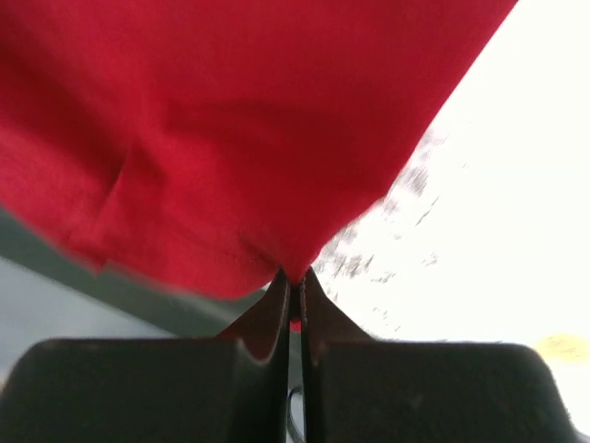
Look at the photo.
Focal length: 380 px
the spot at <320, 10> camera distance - 13.4 cm.
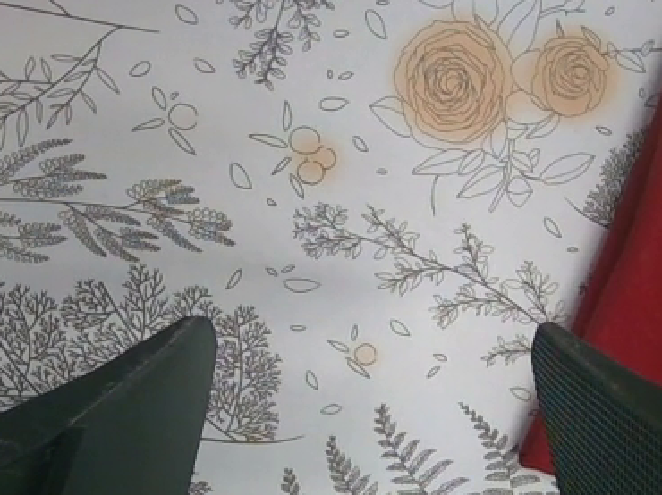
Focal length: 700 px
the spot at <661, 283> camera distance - 22.8 cm.
